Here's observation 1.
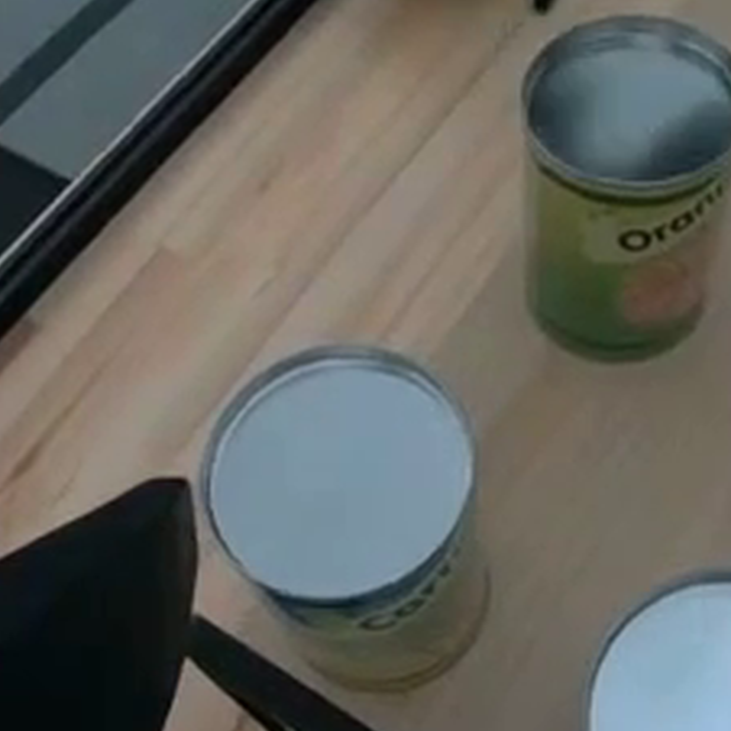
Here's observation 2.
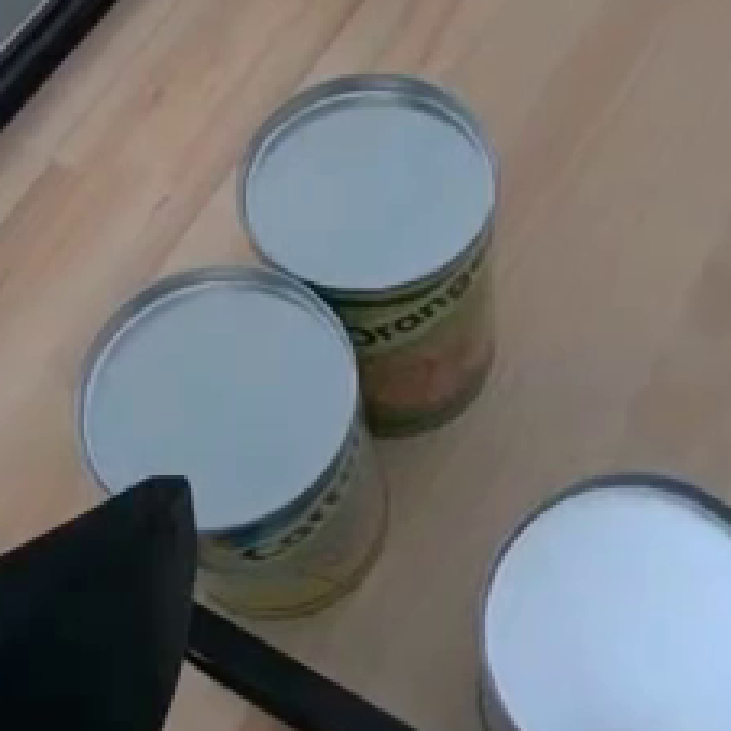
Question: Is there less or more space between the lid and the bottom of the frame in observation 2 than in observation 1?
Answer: more

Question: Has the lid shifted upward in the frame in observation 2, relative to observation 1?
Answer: yes

